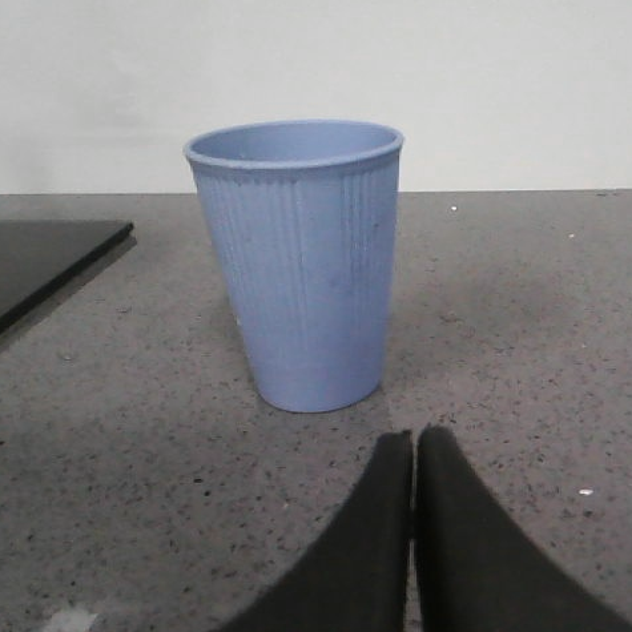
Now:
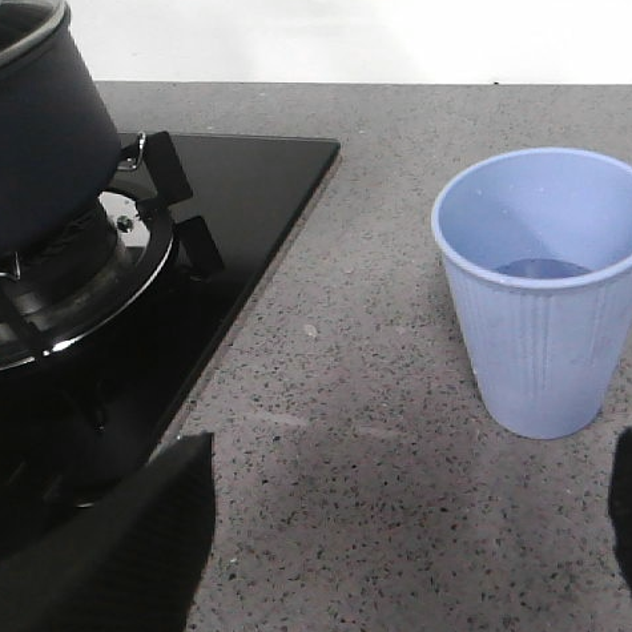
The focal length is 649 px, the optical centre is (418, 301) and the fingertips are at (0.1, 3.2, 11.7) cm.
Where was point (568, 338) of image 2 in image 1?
[322, 246]
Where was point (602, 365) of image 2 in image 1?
[365, 298]
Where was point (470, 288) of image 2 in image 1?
[219, 194]
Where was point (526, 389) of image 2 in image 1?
[289, 329]
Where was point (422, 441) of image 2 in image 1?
[182, 428]
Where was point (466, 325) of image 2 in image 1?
[221, 259]
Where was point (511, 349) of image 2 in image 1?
[267, 267]
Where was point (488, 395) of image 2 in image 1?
[256, 361]
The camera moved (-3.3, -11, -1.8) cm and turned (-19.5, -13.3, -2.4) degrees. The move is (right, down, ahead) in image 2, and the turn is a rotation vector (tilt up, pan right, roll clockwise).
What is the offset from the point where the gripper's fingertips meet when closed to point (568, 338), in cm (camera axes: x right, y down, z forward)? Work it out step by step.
In image 1: (322, 246)
Lens distortion: small
With the camera's turn undone = (322, 246) rotated by (19.5, 13.3, 2.4) degrees = (481, 7)
Disparity in y = 7 - 338 = -331 px
Pixels from centre = 7 - 301 = -294 px
Depth = (focal length * move down - pixels from centre * move ahead) / disparity = (649 * (-11) - (-294) * (-1.8)) / (-331) = (-7139 - 529.2) / (-331) = -7668.2 / (-331) = 23.2 cm
Right of the camera = (x - centre x) * depth / focal length = (568 - 418) * 23.2 / 649 = 5.4 cm
Down from the camera = (y - centre y) * depth / focal length = (338 - 301) * 23.2 / 649 = 1.3 cm
Offset = (right, down, depth) - fingertips = (5.4, 1.3, 23.2) - (0.1, 3.2, 11.7) = (5.3, -1.9, 11.5) cm
Would the fingertips close on that exact spot? no
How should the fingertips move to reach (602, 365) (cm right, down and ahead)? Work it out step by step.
In image 1: (365, 298)
Lens distortion: small
With the camera's turn undone = (365, 298) rotated by (19.5, 13.3, 2.4) degrees = (525, 67)
Disparity in y = 67 - 365 = -298 px
Pixels from centre = 67 - 301 = -234 px
Depth = (focal length * move down - pixels from centre * move ahead) / disparity = (649 * (-11) - (-234) * (-1.8)) / (-298) = (-7139 - 421.2) / (-298) = -7560.2 / (-298) = 25.4 cm
Right of the camera = (x - centre x) * depth / focal length = (602 - 418) * 25.4 / 649 = 7.2 cm
Down from the camera = (y - centre y) * depth / focal length = (365 - 301) * 25.4 / 649 = 2.5 cm
Offset = (right, down, depth) - fingertips = (7.2, 2.5, 25.4) - (0.1, 3.2, 11.7) = (7.1, -0.7, 13.7) cm
Would the fingertips close on that exact spot? no
